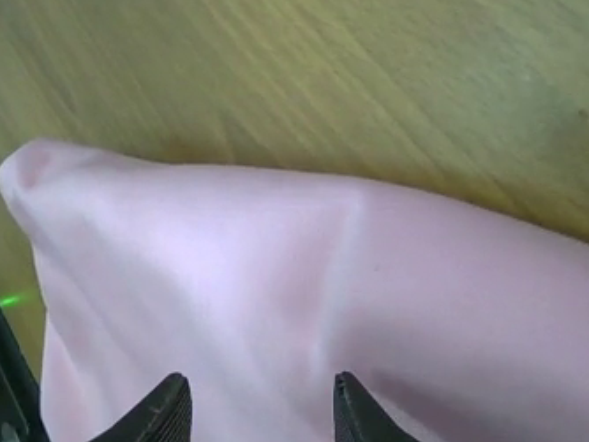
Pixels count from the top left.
What lateral correction lines the TCP up with the pink cloth @ <566, 370>? Report lengths in cm. No need to be exact. Digits only. Count left as positive.
-6
